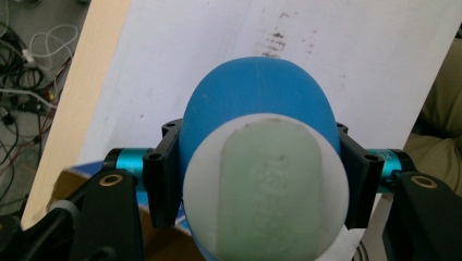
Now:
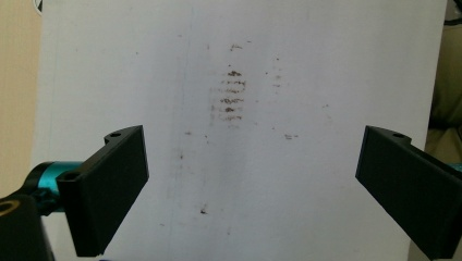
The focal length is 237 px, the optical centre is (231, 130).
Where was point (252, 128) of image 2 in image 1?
hidden
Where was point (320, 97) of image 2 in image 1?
[340, 68]
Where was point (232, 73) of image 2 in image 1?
[277, 34]
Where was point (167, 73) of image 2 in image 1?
[227, 23]
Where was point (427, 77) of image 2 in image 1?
[430, 73]
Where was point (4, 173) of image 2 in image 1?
[86, 72]
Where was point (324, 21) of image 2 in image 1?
[359, 9]
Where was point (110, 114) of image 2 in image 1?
[176, 45]
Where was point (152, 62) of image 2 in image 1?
[217, 12]
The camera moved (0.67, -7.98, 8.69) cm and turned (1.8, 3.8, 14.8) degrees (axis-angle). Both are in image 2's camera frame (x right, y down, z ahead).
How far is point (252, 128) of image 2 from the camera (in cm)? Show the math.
Match in image 1: hidden, so can't triangulate
Depth by eye ≈ 29.6 cm
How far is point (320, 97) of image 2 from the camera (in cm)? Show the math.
Match in image 1: (340, 68)
Lens distortion: small
Corrected for the turn = (340, 68) rotated by (-1.8, -3.8, -14.8) degrees = (303, 54)
Disparity in y = 54 - 97 = -43 px
Pixels from centre = 54 - 130 = -76 px
Depth = (focal length * move down - pixels from centre * move ahead) / disparity = (237 * (-7.98) - (-76) * 8.69) / (-43) = (-1891.26 - (-660.44)) / (-43) = -1230.82 / (-43) = 28.6 cm
